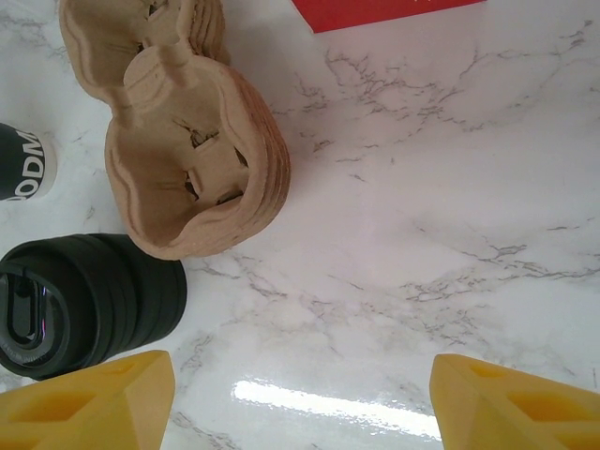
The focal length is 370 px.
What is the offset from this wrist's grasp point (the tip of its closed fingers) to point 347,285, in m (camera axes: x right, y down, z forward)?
(0.031, 0.002, 0.149)

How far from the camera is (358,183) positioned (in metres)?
0.240

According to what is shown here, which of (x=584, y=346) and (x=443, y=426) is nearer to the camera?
(x=443, y=426)

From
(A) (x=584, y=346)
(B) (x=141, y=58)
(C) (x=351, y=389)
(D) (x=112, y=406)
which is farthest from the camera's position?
(C) (x=351, y=389)

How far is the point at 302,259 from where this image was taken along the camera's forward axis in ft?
0.833

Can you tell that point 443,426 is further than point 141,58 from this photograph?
No

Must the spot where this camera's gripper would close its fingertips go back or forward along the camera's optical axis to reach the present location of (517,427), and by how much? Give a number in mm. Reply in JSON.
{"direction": "back", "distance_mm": 34}

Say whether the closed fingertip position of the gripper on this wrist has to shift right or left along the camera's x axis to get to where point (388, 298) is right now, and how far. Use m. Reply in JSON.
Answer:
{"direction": "right", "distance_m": 0.055}

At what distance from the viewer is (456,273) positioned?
217mm

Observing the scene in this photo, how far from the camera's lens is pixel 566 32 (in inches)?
7.79

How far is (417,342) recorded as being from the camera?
0.737 feet

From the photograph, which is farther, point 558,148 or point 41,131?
point 41,131

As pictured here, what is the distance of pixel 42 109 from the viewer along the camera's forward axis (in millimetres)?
360

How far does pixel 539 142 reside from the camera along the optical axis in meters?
0.202

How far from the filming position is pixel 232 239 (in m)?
0.207

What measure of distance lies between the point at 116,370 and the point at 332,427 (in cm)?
20.4

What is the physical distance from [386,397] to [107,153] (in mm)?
233

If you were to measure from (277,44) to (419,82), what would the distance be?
10.6 centimetres

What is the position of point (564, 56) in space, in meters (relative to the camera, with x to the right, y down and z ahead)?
(0.143, -0.093, 0.198)

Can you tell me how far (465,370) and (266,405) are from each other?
0.708 feet

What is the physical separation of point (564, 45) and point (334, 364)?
0.229 m

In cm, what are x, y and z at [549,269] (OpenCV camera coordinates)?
(13.6, 2.3, 19.9)

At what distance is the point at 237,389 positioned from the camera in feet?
0.891

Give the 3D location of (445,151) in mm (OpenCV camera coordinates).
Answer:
(87, -46, 220)

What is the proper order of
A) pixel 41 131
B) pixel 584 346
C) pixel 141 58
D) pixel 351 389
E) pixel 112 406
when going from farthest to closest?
pixel 41 131, pixel 351 389, pixel 141 58, pixel 584 346, pixel 112 406

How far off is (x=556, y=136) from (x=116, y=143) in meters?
0.256

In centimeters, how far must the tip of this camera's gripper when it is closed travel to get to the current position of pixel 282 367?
17.7
